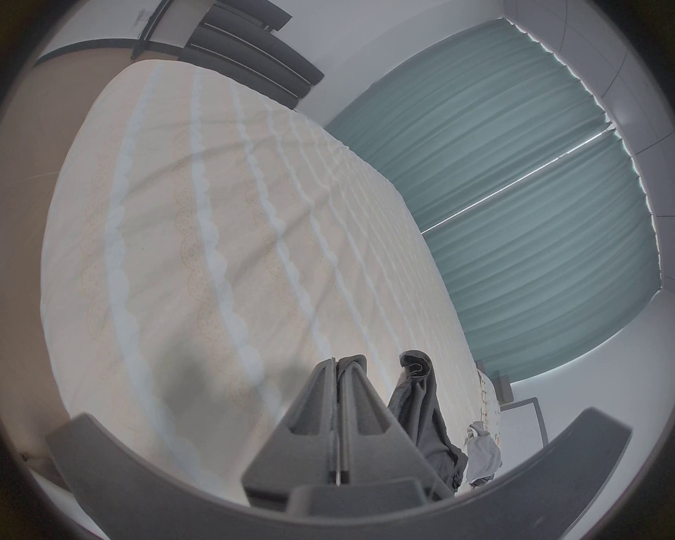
Question: Could you check which is nearer to the camera, the point at (471, 330) or the point at (335, 237)?
Answer: the point at (335, 237)

Question: Find the distance between the point at (455, 280) and the camera. No need to be exact.
Answer: about 1.40 m

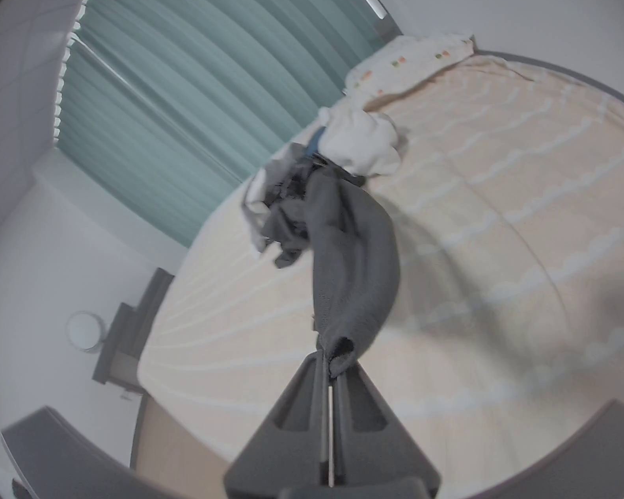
Question: Could you check which is nearer to the camera, the point at (477, 127) or the point at (316, 95)?
Answer: the point at (477, 127)

Question: Find the distance between the point at (164, 408) and the camera. No need to be exact.
Answer: about 0.48 m

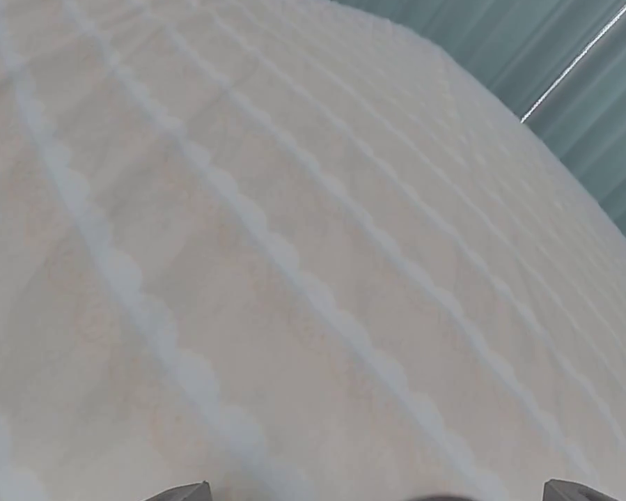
Question: Could you check which is nearer to the camera, the point at (285, 148) or the point at (505, 451)?
Answer: the point at (505, 451)

Question: Find the distance between the point at (183, 387) and the camera. No need to be exact.
Answer: about 0.13 m

